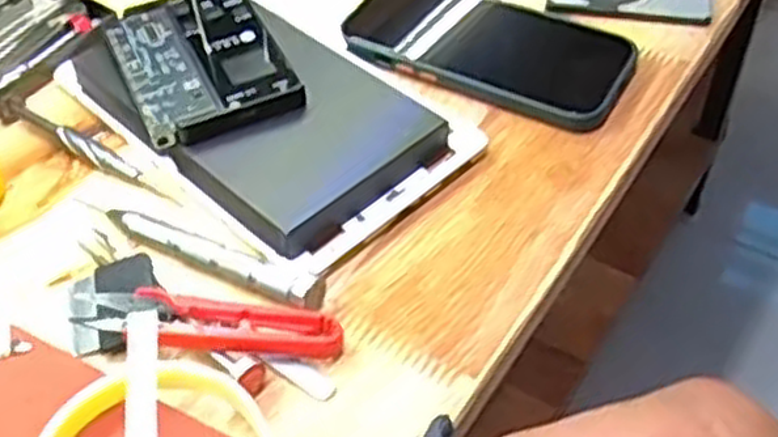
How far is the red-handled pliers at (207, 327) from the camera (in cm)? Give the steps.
Edges: (71, 302), (344, 345)
Real size parallel to the image plane ~ 10.8 cm
Size in pixels = sqrt((344 - 71)**2 + (345 - 302)**2) = 276 px
Focal length ~ 920 px
Distance = focal length * real size / size in pixels = 920 * 10.8 / 276 = 36.0 cm
